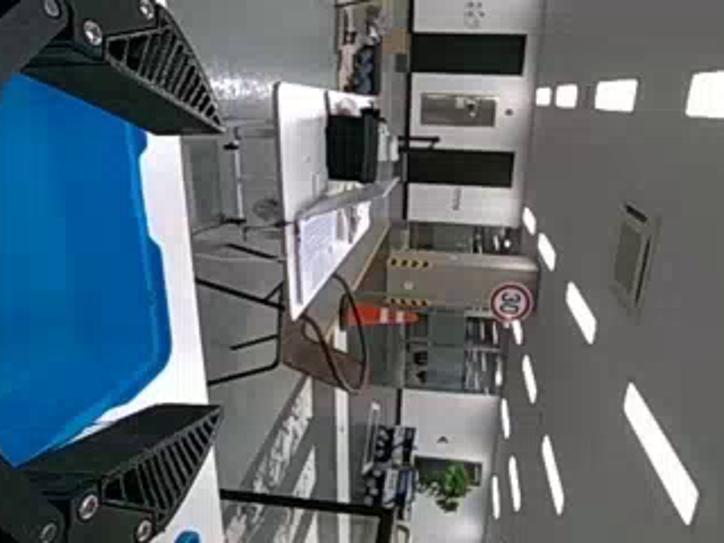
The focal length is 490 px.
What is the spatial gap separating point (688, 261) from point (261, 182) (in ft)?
9.473

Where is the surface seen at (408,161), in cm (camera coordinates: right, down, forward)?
(93.7, -217.8, 966.2)

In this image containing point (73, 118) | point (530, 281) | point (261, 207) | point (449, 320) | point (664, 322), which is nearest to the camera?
point (73, 118)

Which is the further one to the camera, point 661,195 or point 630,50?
point 630,50

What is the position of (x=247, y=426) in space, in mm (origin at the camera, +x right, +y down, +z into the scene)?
(-661, 909, 2924)

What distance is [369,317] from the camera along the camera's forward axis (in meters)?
5.209

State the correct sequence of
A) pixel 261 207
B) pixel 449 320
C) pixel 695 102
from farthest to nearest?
pixel 449 320 → pixel 695 102 → pixel 261 207

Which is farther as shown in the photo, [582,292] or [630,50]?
[582,292]

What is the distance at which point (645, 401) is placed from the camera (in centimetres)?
367.9

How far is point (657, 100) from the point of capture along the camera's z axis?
151.91 inches

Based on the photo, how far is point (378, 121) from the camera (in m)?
1.627

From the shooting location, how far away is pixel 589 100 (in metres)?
5.871

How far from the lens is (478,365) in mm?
11580

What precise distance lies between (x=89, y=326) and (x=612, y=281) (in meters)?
4.899

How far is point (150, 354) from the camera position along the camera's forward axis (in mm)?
475

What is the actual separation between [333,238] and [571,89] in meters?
6.461

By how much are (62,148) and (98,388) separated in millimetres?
202

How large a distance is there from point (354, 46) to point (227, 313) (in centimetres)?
339.6

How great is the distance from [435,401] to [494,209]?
176.82 inches

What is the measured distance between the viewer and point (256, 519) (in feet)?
10.402

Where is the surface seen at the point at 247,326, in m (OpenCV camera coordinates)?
(-0.647, 0.318, 2.868)

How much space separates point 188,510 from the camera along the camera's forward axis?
0.704 m
